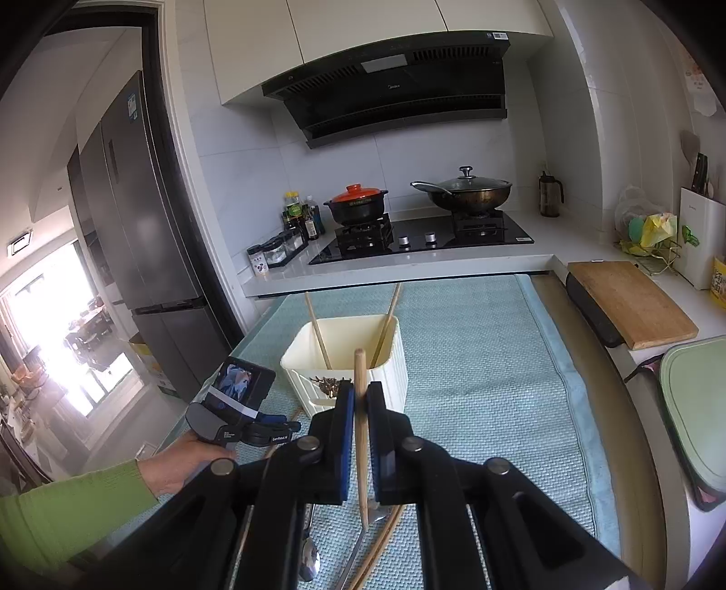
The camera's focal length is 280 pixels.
Along the camera's viewing axis, the spot at (165, 258) is 36.1 inches out.
Along the camera's viewing axis, the spot at (269, 100) is 36.7 inches out.
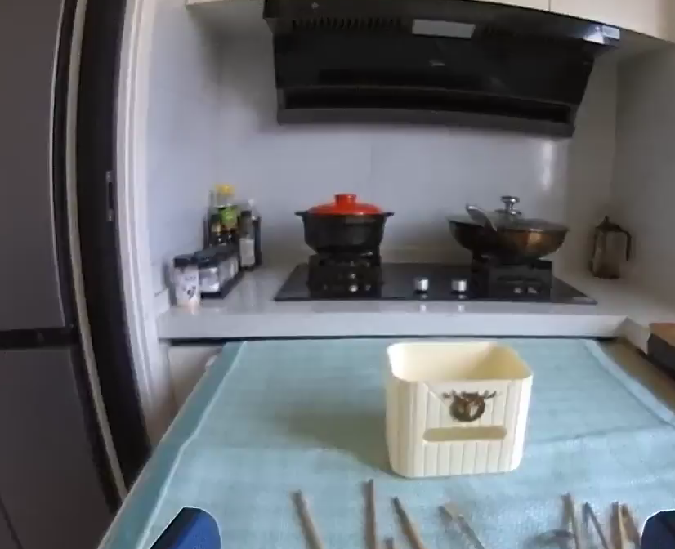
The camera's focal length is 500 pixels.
Along the camera's viewing axis, the spot at (270, 282) is 51.1 inches out.
Along the camera's viewing axis, the spot at (149, 146) is 38.8 inches out.
